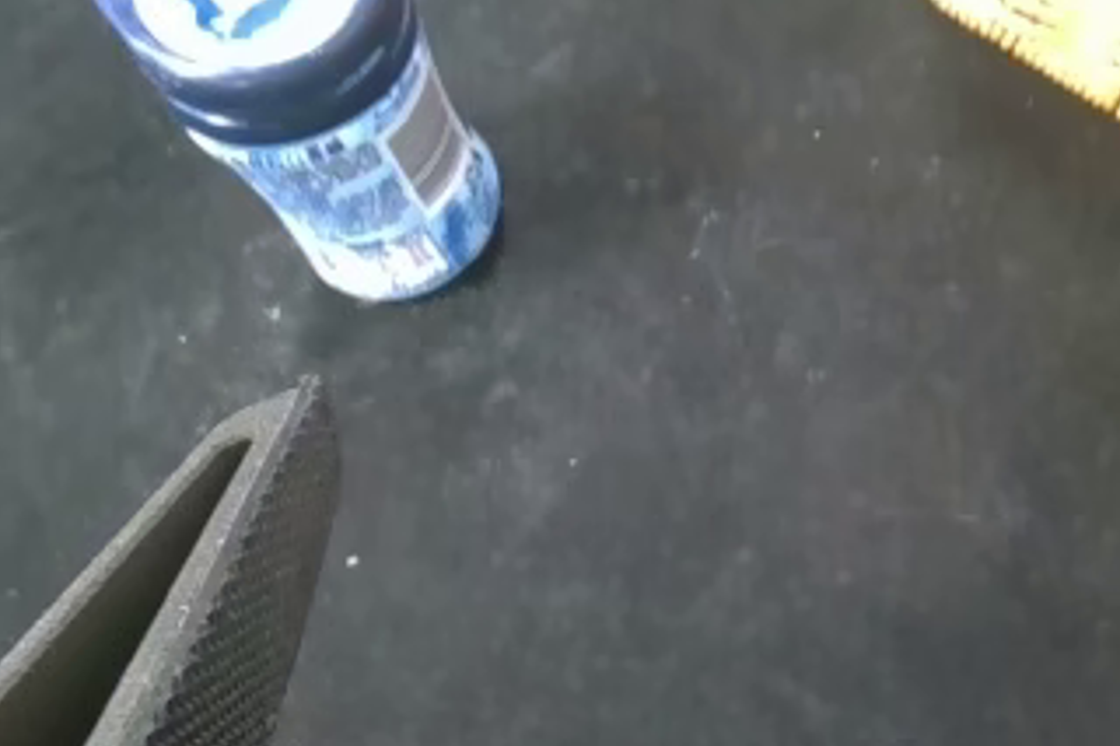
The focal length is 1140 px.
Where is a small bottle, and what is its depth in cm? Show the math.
Location: (257, 1)
Edge pixels: (215, 156), (413, 13)
Span in the image = sqrt((413 - 215)^2 + (156 - 13)^2) = 244 px
Real span: about 4.5 cm
Depth = focal length * real span / span in the image = 1140 * 4.5 / 244 = 21.0 cm
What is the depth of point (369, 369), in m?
0.259
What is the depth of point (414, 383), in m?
0.256
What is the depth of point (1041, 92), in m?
0.258
